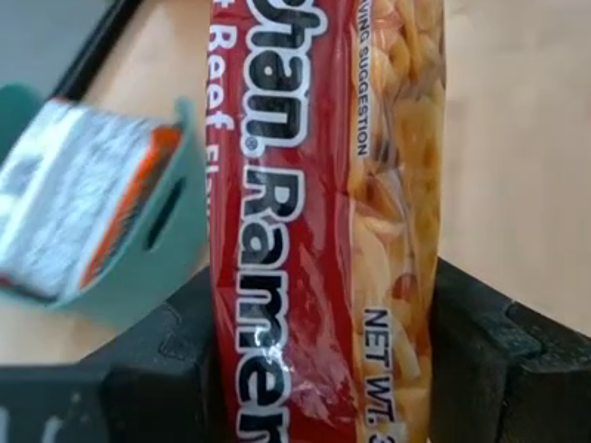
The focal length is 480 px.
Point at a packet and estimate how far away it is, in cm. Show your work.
Pixel: (325, 163)
Edges: (209, 177), (439, 177)
Apparent size = 439 - 209 = 230 px
Actual size ≈ 3.4 cm
Depth = focal length × actual size / apparent size = 480 × 3.4 / 230 = 7.1 cm
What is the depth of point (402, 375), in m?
0.067
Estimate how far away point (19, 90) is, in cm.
35.2
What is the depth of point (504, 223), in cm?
26.8
